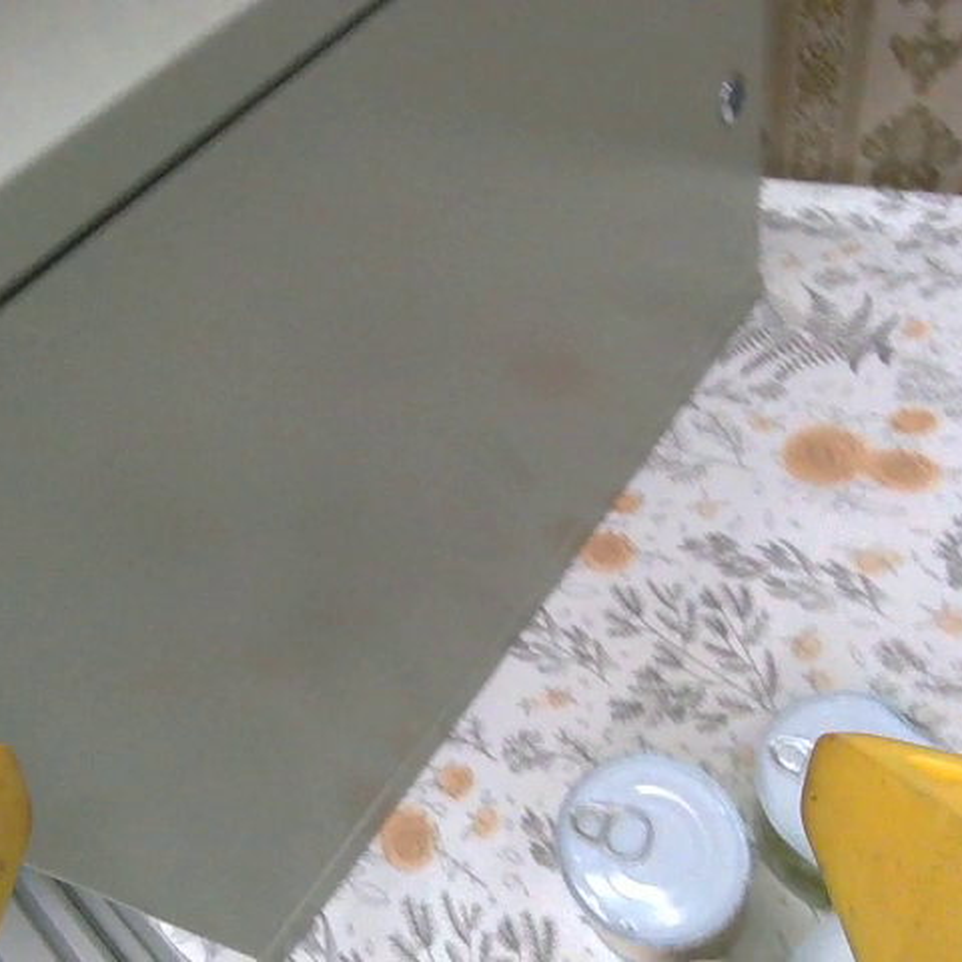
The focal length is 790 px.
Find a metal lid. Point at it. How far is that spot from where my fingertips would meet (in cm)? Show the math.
Where the fingertips would meet: pixel (416, 778), depth ≈ 9.3 cm
Metal lid: pixel (652, 842), depth ≈ 31.2 cm
Ahead = object depth - fingertip depth = 31.2 - 9.3 = 21.9 cm
Right of the fingertips ≈ 9.8 cm
Down from the fingertips ≈ 11.0 cm
Straight-line distance = √(ahead² + right² + down²) = √(21.9² + 9.8² + 11.0²) = 26.4 cm
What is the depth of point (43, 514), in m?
0.209
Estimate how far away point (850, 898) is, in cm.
8.6
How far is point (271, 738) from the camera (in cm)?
31.6
